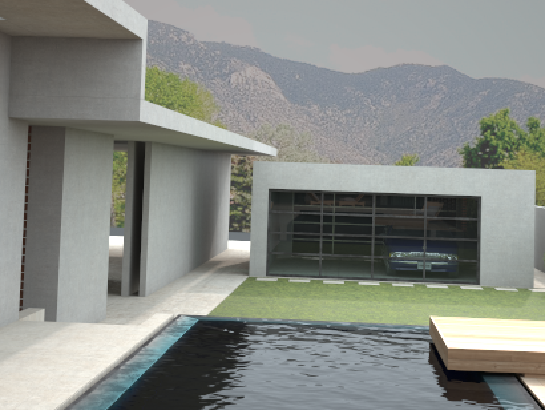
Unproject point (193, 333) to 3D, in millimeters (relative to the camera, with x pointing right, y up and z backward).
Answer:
(-899, -1435, -13543)

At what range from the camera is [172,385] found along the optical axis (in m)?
10.3

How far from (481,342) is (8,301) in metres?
5.40

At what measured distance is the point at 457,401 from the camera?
10045mm

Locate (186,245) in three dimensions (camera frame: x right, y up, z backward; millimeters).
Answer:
(-2074, -955, -28612)

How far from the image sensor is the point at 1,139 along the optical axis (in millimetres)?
12982

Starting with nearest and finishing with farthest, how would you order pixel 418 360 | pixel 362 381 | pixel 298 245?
pixel 362 381 < pixel 418 360 < pixel 298 245

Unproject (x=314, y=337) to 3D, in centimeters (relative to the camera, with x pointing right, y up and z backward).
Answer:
(47, -148, -1356)

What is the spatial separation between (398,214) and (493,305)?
5.27 m

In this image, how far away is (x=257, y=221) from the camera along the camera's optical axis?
2881 centimetres

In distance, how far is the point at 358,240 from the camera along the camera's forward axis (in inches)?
1134

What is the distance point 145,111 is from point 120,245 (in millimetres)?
25097

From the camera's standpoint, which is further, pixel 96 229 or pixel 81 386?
pixel 96 229

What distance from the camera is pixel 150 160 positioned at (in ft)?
75.1

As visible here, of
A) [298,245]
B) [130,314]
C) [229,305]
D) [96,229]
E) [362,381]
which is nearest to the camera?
[362,381]

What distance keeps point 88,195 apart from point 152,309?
3923 mm

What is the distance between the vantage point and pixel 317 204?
2884cm

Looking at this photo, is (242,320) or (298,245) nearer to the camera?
(242,320)

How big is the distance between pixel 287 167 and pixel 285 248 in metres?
1.97

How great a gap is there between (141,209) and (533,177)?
992cm

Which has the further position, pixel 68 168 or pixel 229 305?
pixel 229 305

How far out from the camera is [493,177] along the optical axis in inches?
1118

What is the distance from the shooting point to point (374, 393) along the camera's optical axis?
10.3 meters
